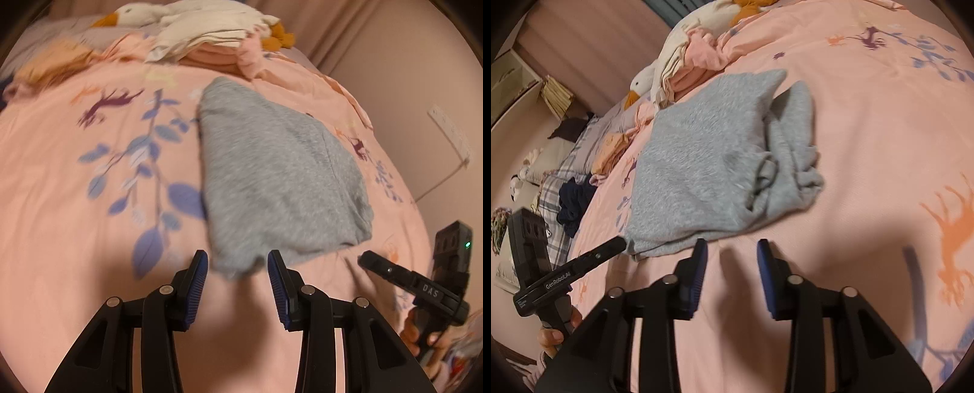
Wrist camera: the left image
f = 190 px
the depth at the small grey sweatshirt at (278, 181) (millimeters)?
~169 millimeters

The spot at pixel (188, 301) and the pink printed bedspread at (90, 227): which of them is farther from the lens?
The pink printed bedspread at (90, 227)

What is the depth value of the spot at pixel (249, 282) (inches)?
~5.8 inches

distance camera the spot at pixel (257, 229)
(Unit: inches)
~5.5 inches

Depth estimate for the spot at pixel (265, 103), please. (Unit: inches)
~9.0 inches

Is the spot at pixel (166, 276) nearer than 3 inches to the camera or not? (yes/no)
No

